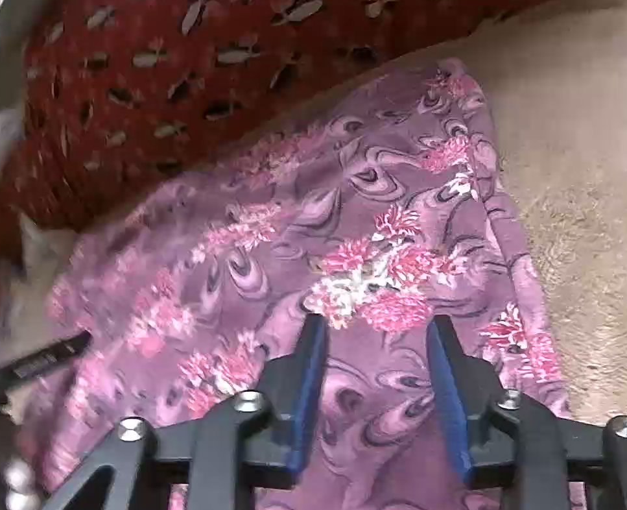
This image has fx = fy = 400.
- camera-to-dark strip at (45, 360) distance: 23.9 centimeters
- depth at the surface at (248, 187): 28.1 centimeters
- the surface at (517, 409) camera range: 7.1 centimeters
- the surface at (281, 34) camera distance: 34.6 centimeters
